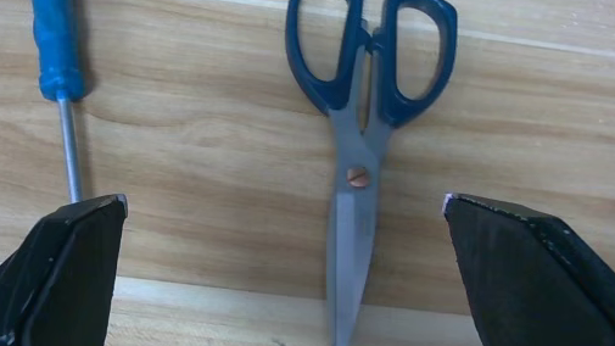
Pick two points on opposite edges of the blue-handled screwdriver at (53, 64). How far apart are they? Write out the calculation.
Real size ~ 1.8 cm
Edges: (38, 67), (81, 61)
Size in the image = sqrt((81 - 38)**2 + (67 - 61)**2) = 43 px
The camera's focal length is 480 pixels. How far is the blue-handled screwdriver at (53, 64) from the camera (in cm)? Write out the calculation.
Distance = focal length * real size / size in the image = 480 * 1.8 / 43 = 20.1 cm
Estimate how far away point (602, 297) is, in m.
0.06
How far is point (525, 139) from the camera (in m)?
0.21
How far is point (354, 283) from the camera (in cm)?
18.1
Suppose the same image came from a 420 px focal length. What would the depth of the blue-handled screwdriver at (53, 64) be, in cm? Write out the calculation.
Distance = focal length * real size / size in the image = 420 * 1.8 / 43 = 17.6 cm
